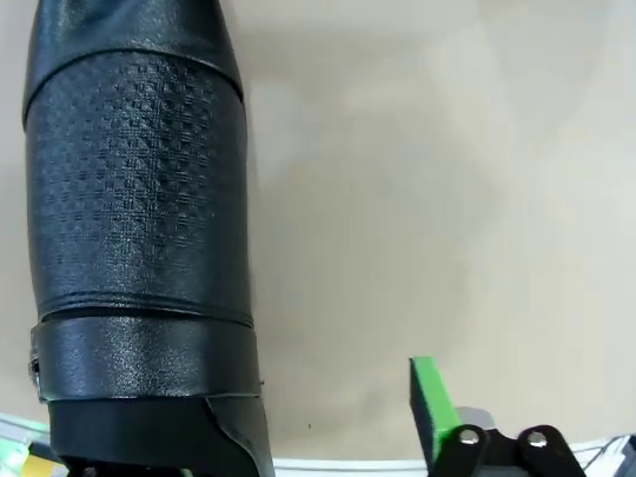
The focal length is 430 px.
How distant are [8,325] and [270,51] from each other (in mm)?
189

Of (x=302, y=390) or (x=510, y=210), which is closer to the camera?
(x=510, y=210)

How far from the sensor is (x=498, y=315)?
20.5 centimetres

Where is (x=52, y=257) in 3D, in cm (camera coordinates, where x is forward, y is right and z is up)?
(10.4, -7.5, -0.4)

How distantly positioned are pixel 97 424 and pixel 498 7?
0.208 metres

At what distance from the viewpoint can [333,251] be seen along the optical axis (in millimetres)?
184

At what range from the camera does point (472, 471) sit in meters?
0.081

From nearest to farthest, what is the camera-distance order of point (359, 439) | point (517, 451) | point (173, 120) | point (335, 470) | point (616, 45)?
point (517, 451) → point (173, 120) → point (616, 45) → point (359, 439) → point (335, 470)

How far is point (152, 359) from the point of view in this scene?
100 millimetres

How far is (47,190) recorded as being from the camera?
0.107m

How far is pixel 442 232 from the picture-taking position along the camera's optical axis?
0.186 meters

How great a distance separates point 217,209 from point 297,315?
0.088m

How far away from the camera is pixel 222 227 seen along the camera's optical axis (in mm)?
121

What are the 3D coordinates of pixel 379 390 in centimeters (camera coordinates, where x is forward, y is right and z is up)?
(21.4, 3.3, -8.0)

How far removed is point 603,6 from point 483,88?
0.286 feet

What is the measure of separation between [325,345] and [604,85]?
19.1 centimetres

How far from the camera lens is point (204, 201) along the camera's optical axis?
117 mm

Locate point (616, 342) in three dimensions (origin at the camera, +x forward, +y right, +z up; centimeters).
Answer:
(22.4, 19.5, -6.4)

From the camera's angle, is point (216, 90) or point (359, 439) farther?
point (359, 439)

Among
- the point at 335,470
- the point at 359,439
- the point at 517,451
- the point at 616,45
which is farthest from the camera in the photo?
the point at 335,470

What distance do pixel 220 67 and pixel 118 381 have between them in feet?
0.314

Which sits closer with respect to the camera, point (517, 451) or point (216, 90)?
point (517, 451)

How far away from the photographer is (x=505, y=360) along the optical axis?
0.216 metres
